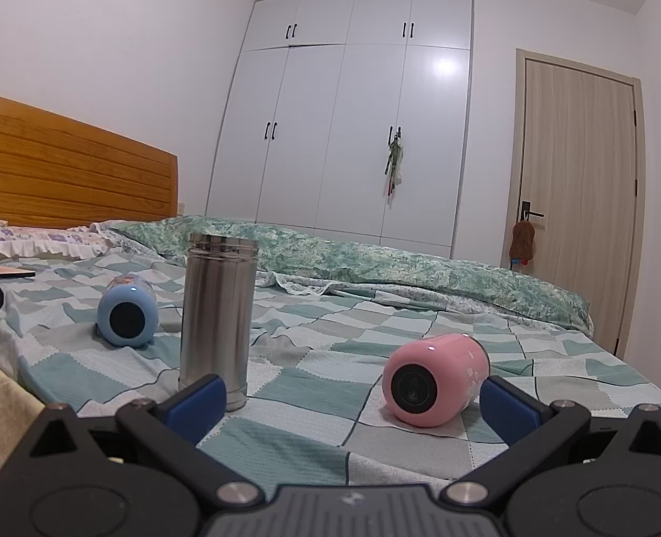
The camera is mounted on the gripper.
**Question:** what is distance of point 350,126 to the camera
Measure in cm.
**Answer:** 243.9 cm

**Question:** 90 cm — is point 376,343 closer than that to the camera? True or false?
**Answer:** True

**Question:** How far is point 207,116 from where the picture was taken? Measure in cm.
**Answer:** 257.1 cm

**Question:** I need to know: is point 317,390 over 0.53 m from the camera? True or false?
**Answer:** False

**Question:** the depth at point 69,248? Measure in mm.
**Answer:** 1113 mm

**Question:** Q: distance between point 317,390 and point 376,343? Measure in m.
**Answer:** 0.245 m

